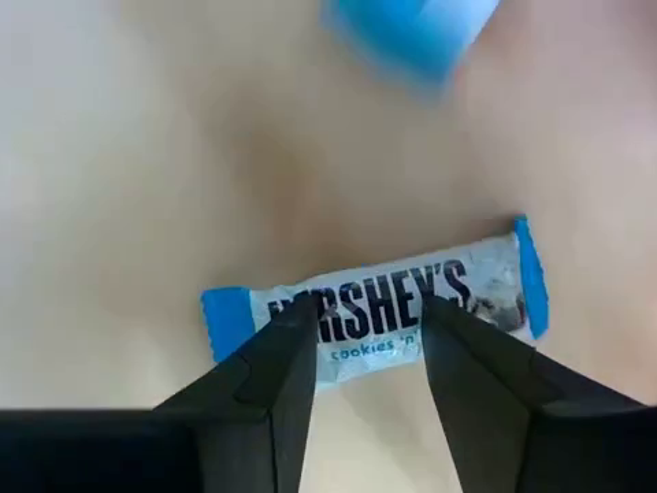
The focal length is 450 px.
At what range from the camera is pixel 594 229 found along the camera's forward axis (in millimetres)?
128

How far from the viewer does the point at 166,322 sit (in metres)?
0.113

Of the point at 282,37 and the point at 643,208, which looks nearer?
the point at 282,37

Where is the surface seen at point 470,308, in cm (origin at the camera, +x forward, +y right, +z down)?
(11.4, 3.6, 1.6)

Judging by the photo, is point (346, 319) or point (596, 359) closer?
point (346, 319)

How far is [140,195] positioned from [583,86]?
0.120m

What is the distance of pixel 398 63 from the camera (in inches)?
4.15

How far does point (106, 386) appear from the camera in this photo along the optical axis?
4.49 inches

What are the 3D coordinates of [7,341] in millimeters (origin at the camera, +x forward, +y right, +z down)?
(108, -77, 23)

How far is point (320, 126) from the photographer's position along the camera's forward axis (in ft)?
0.363

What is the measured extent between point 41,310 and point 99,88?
5.5 cm

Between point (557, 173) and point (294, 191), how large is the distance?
74 mm

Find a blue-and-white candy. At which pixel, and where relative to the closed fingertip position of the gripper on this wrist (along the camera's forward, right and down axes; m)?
(372, 314), offset (0.001, -0.002, -0.001)

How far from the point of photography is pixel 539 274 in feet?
0.397

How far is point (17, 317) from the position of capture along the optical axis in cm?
10.7

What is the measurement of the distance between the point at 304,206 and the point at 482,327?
0.172ft

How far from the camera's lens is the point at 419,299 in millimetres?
111

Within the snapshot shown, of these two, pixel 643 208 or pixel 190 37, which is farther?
pixel 643 208
